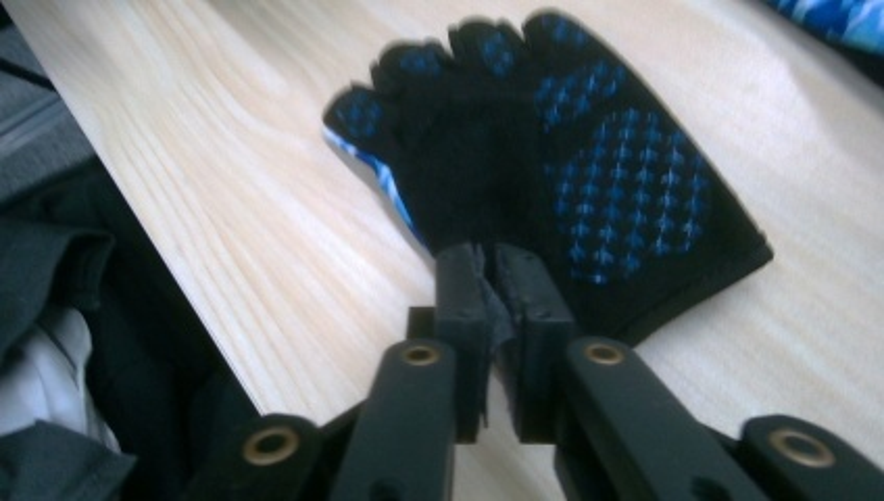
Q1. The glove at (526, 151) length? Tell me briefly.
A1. Looks like 112 mm.

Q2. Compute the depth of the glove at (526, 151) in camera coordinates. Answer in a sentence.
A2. It's about 130 mm away.

